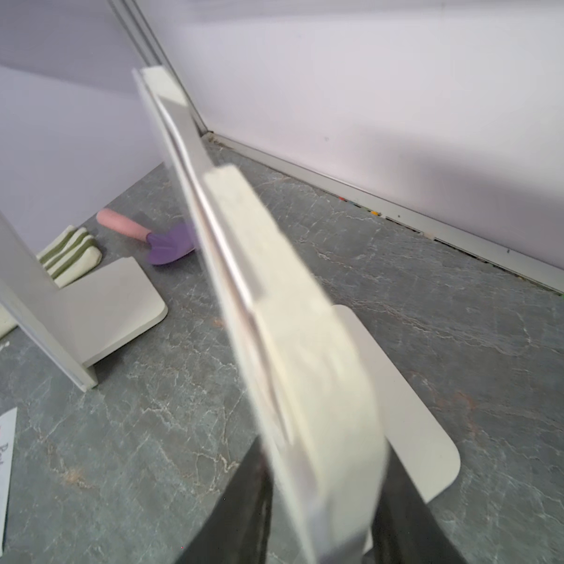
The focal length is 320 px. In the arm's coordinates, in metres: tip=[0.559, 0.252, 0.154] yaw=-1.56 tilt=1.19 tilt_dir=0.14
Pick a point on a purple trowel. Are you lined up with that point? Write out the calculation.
Purple trowel: pixel (167, 239)
Where the gripper would land if lowered vertically: (384, 513)
Offset right in the image ~ -0.262 m
Offset up in the image ~ 0.295 m
Image right, in the arm's axes = (cos(yaw), sin(yaw)) = (cos(-1.56), sin(-1.56)) = (0.011, -1.000)
Image up, in the arm's axes = (-sin(yaw), cos(yaw)) = (1.000, 0.011)
Move = offset right * image right + offset up * image up = -0.262 * (0.011, -1.000) + 0.295 * (1.000, 0.011) = (0.292, 0.265) m
Goal = tip + move = (0.559, 0.252) + (0.292, 0.265) = (0.851, 0.517) m
Distance to move = sqrt(0.292**2 + 0.265**2) = 0.394 m
Lined up (within 0.02 m)? 0.394 >= 0.02, so no
